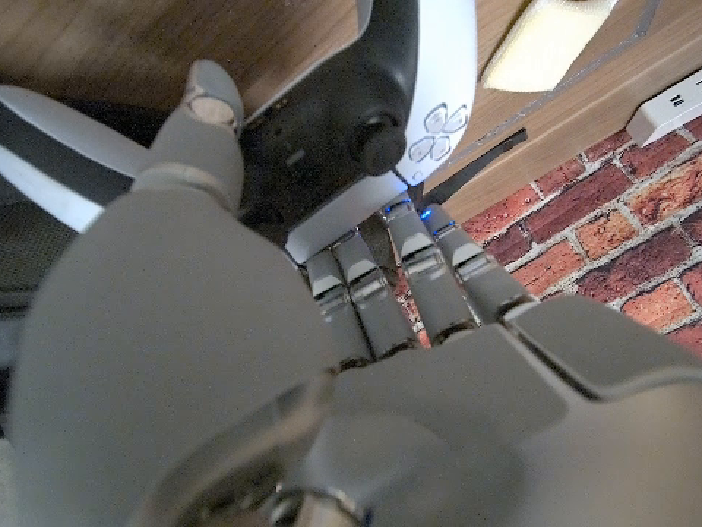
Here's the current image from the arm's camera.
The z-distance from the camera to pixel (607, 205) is 60cm.
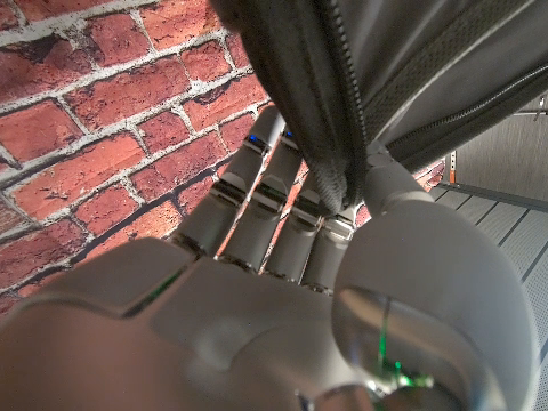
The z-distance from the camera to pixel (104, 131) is 48cm.
